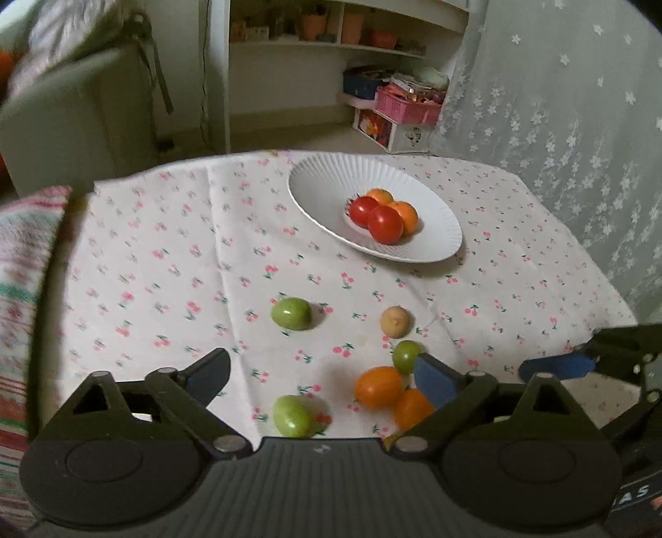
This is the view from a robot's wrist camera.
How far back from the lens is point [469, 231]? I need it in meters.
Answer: roughly 0.388 m
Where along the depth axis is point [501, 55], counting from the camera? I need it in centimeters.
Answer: roughly 69.7 cm
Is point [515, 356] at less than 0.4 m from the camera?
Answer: yep
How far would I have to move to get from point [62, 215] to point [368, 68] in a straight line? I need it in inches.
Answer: roughly 52.4 in
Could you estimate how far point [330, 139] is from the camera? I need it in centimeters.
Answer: roughly 126.5 cm
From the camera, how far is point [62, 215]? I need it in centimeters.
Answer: roughly 31.8 cm
